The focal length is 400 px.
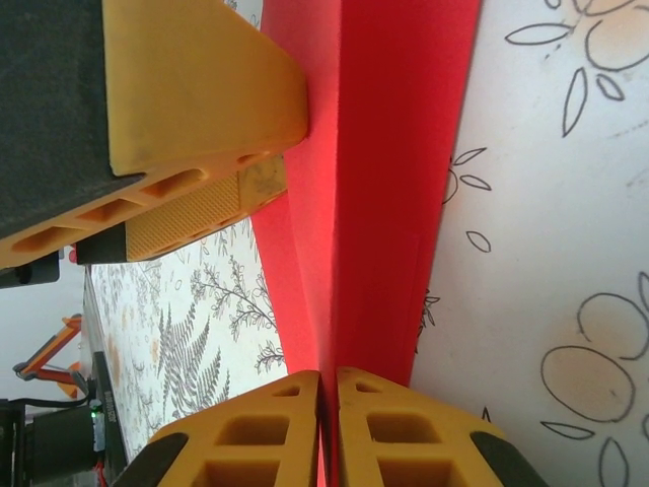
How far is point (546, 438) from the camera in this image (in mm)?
66

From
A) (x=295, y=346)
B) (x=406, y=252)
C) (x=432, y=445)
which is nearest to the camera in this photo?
(x=432, y=445)

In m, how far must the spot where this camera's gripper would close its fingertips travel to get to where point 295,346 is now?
0.032

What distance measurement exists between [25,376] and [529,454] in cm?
80.5

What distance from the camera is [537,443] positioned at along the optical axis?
0.219ft

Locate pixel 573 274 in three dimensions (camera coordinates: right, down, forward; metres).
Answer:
(0.039, 0.005, 0.062)

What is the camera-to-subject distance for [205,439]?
0.206ft

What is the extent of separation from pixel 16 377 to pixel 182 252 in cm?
63.3

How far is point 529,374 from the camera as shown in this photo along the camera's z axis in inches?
2.67

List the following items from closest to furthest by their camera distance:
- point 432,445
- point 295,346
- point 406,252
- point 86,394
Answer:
point 432,445 → point 406,252 → point 295,346 → point 86,394

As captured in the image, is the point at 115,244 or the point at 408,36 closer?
the point at 408,36

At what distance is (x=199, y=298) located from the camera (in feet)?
0.662

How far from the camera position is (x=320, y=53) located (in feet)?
0.284

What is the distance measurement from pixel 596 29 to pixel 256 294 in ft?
0.409

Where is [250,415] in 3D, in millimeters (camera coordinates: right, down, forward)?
(-13, 31, 72)

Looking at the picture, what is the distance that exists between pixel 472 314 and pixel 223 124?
0.057 meters

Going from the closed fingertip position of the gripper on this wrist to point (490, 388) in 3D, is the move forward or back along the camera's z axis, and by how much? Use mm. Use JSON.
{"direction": "back", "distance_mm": 20}

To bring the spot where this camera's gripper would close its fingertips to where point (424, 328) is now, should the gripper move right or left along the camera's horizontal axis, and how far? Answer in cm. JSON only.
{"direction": "right", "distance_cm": 2.1}

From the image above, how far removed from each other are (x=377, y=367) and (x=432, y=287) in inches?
0.85

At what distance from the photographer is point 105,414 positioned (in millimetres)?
405

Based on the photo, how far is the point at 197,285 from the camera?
20.5 centimetres

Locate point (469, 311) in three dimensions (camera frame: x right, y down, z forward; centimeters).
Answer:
(2.8, 1.3, 7.8)

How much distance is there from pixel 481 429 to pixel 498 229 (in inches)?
1.36

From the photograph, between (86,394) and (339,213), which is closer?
(339,213)

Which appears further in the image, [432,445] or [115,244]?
[115,244]

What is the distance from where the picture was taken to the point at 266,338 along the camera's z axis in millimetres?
144

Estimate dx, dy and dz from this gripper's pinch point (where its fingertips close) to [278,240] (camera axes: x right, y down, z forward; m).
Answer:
(-0.016, -0.035, 0.039)
